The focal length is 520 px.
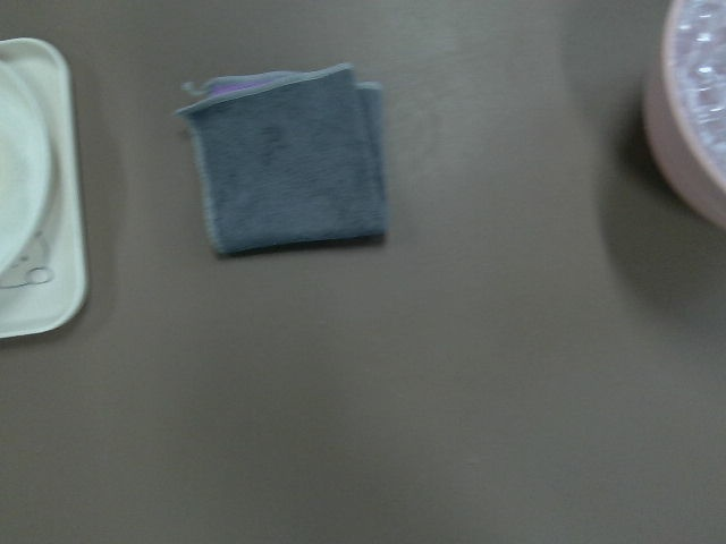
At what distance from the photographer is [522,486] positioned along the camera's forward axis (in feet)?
1.116

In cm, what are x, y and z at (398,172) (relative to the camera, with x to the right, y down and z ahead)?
(2.4, -6.9, 37.1)

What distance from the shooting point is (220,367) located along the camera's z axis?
0.359 metres

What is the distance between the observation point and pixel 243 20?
1.285 feet

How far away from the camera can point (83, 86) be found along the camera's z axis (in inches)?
15.35

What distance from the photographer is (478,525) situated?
1.111 ft

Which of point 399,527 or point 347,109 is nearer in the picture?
point 399,527

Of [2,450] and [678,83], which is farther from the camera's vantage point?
[2,450]

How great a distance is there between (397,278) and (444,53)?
0.551 ft

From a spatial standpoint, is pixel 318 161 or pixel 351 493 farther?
pixel 318 161

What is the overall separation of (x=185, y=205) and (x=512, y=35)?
0.265 metres

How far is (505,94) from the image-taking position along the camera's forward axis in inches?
14.73

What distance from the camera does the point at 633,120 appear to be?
1.202 ft

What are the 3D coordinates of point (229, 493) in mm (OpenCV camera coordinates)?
(-89, 148, 348)

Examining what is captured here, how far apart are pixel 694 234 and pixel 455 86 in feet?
0.634

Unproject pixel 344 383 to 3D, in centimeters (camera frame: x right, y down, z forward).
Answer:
(-1.4, 7.7, 35.4)

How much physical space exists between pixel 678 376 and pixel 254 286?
0.290 meters

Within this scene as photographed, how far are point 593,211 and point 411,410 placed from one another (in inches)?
7.28

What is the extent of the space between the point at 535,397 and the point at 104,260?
0.312 meters

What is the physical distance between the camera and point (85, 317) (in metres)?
0.367

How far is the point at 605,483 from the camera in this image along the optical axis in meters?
0.338
